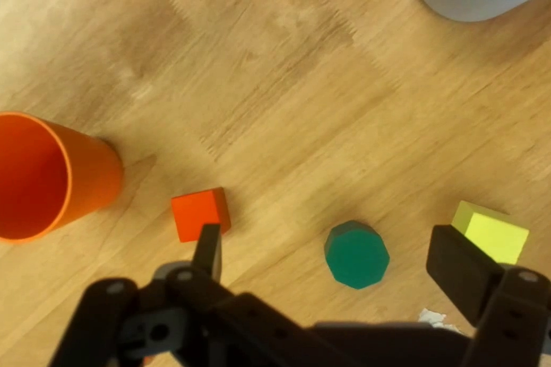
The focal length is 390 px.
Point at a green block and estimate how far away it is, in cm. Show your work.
Pixel: (358, 258)
Edge pixels: (328, 267), (382, 242)
Span in pixels = √((382 − 328)² + (267 − 242)²) = 60 px
Actual span ≈ 3.7 cm
Depth = focal length × actual span ÷ span in pixels = 390 × 3.7 ÷ 60 = 24.1 cm
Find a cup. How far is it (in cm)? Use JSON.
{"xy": [39, 173], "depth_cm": 28.8}
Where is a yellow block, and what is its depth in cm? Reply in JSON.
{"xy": [485, 226], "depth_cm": 24.0}
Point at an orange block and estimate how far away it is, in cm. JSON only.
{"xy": [199, 207], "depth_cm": 26.7}
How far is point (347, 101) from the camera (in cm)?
27.5
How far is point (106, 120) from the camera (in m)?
0.305
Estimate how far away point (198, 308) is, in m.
0.100
